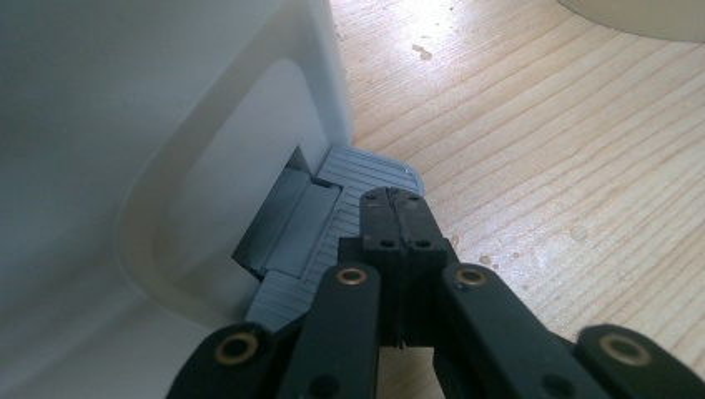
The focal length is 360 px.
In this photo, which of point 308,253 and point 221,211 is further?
point 308,253

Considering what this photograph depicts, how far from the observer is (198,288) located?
0.305 ft

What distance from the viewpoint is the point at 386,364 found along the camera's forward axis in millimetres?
105

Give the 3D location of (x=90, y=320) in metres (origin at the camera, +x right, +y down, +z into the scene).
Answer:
(-0.049, 0.023, 0.067)

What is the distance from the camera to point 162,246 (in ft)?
0.248

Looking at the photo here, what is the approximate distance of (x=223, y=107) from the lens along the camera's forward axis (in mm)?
77

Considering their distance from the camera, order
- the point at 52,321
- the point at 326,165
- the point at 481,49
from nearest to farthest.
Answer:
the point at 52,321 < the point at 326,165 < the point at 481,49

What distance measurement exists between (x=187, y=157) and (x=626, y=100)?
6.26 inches

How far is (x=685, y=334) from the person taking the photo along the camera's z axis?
0.098 m

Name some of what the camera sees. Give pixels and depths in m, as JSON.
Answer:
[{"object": "white pedal bin", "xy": [167, 150], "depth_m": 0.067}, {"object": "grey ribbed foot pedal", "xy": [366, 170], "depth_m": 0.133}]

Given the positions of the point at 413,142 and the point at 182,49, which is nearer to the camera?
the point at 182,49

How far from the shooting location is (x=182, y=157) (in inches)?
2.81

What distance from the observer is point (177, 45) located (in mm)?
61

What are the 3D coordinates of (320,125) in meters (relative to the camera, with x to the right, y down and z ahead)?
(-0.012, -0.026, 0.128)

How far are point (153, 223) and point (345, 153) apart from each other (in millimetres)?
79

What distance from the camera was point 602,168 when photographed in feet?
0.418

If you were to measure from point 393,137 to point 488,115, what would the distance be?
0.040 metres

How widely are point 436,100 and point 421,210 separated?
0.084 m
